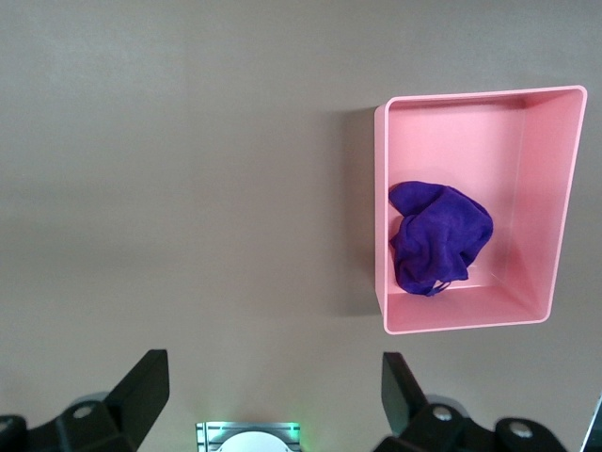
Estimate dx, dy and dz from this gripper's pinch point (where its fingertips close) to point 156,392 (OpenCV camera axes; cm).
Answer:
(-4.5, 0.3, -2.6)

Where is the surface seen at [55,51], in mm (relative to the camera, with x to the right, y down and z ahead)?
(-333, -236, 483)

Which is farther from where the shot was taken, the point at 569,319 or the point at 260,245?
the point at 569,319

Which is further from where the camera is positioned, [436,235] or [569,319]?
[569,319]

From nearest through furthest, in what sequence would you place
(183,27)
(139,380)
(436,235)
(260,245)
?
(139,380) < (183,27) < (436,235) < (260,245)

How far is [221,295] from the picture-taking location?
60.2cm

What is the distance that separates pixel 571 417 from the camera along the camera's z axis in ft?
2.334

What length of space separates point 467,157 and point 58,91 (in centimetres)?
59.4

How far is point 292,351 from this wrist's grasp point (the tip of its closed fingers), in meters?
0.504

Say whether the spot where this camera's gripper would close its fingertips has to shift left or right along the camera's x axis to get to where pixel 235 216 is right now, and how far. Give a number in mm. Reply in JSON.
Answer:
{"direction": "left", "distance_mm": 93}

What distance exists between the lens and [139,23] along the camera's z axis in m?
0.476

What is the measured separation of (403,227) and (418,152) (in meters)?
0.115

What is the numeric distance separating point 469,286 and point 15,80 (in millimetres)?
749

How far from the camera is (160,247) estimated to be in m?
0.572

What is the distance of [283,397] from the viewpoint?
67.2 centimetres

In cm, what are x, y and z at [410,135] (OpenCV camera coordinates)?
(15.8, -13.6, 53.4)

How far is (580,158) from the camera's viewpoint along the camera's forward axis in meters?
0.554

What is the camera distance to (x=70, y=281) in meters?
0.585

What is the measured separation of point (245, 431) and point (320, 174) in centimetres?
50.2

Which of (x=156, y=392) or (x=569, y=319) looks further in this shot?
(x=569, y=319)

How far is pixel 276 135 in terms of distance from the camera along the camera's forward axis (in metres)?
0.527

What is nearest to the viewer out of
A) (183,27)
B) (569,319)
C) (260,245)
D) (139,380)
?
(139,380)

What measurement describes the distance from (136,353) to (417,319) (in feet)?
1.564

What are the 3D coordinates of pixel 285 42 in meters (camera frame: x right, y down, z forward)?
(-0.024, -0.250, 0.490)

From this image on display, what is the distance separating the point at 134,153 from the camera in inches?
20.73

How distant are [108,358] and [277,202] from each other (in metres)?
0.409

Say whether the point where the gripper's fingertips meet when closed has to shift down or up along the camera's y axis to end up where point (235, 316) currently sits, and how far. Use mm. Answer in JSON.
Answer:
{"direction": "down", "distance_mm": 91}
